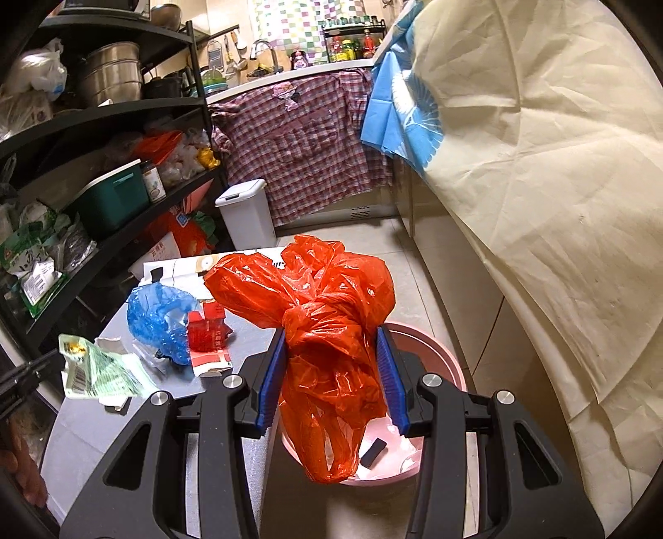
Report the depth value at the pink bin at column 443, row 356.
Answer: about 32.0 cm
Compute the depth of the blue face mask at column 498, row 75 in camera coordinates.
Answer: No blue face mask in view, so I can't say.
